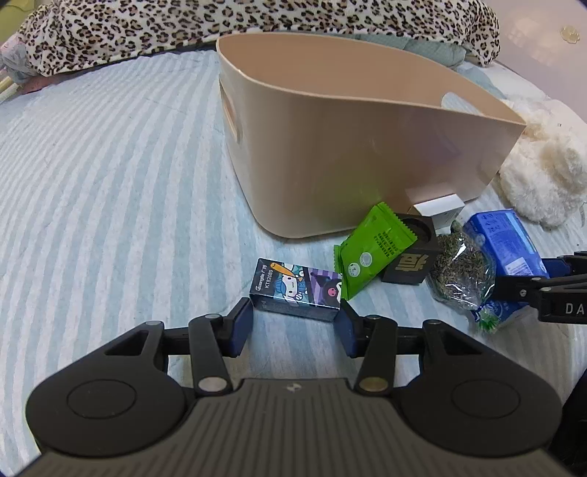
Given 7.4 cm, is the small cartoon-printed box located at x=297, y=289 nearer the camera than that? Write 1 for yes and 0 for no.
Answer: 0
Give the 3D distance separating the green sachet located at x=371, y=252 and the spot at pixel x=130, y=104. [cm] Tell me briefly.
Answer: ~37.9 cm
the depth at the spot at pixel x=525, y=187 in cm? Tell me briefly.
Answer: Estimated at 23.4 cm.
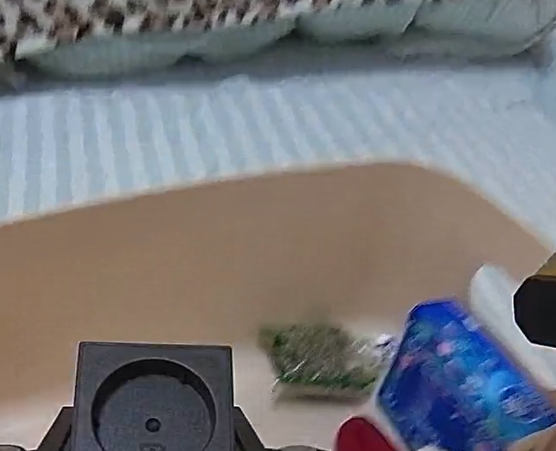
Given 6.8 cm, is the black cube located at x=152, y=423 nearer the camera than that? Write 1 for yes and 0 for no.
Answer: 0
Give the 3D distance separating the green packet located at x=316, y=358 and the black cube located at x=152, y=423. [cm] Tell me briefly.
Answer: ~23.3 cm
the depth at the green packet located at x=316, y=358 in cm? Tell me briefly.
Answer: Estimated at 34.2 cm.
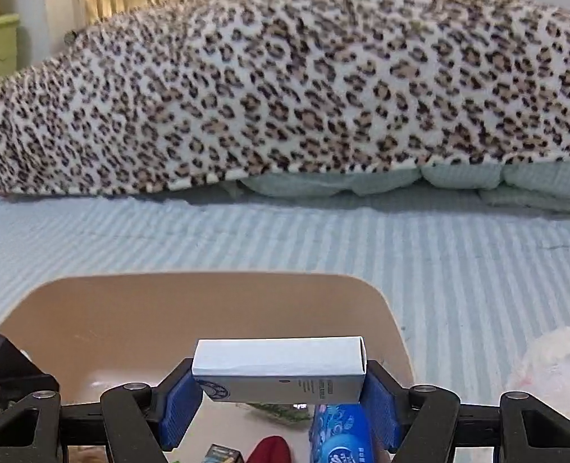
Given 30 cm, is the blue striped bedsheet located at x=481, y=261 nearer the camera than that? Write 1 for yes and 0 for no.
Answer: 0
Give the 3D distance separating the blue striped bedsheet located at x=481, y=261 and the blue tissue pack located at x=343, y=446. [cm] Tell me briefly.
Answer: ~35.9 cm
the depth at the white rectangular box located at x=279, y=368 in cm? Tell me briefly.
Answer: Estimated at 11.8 cm.
